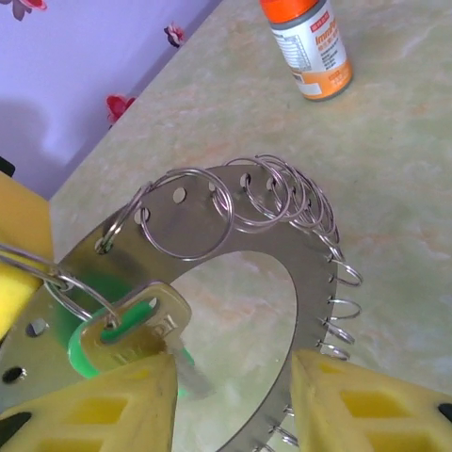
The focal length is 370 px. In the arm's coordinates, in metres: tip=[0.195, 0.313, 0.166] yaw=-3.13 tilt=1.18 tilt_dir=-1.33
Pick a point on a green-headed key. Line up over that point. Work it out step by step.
Green-headed key: pixel (125, 325)
Spot straight below the gripper: (375, 448)
Offset right in the image ~ -0.023 m
Offset up in the image ~ 0.011 m
Image right, in the arm's axes = (cos(yaw), sin(yaw)) = (cos(-3.13), sin(-3.13)) = (-1.000, -0.012)
Image up, in the arm's axes = (-sin(yaw), cos(yaw)) = (0.012, -1.000)
Move = offset right * image right + offset up * image up = -0.023 * (-1.000, -0.012) + 0.011 * (0.012, -1.000) = (0.023, -0.011) m
Goal = tip + move = (0.195, 0.313) + (0.023, -0.011) = (0.218, 0.302) m
Length of the move = sqrt(0.023**2 + (-0.011)**2) = 0.025 m
Lined up before the move (within 0.02 m)? 0.025 >= 0.02, so no
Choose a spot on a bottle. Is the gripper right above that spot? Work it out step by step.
Bottle: pixel (309, 51)
Spot straight below the gripper: (375, 448)
Offset right in the image ~ 0.035 m (measured parallel to the ground, though from here the point appears left of the landing spot)
Offset up in the image ~ 0.288 m
Image right, in the arm's axes = (cos(yaw), sin(yaw)) = (cos(-3.13), sin(-3.13)) = (-1.000, -0.012)
Image up, in the arm's axes = (-sin(yaw), cos(yaw)) = (0.012, -1.000)
Move = offset right * image right + offset up * image up = 0.035 * (-1.000, -0.012) + 0.288 * (0.012, -1.000) = (-0.032, -0.288) m
Goal = tip + move = (0.195, 0.313) + (-0.032, -0.288) = (0.163, 0.025) m
Length of the move = sqrt((-0.032)**2 + (-0.288)**2) = 0.290 m
Lined up (within 0.02 m)? 0.290 >= 0.02, so no
